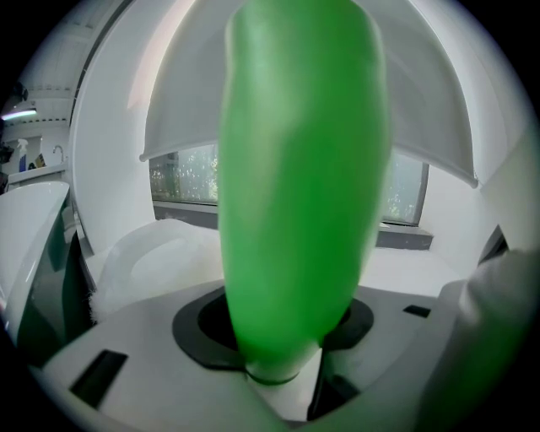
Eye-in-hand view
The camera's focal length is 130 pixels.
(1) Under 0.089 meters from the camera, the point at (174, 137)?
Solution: nope
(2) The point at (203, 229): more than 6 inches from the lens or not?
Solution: yep
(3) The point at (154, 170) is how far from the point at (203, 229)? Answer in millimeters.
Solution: 486 millimeters
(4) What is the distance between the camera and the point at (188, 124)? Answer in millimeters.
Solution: 175 millimeters
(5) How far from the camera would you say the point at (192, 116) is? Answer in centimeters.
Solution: 17.0 centimeters
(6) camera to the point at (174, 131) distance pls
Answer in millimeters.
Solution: 185 millimeters
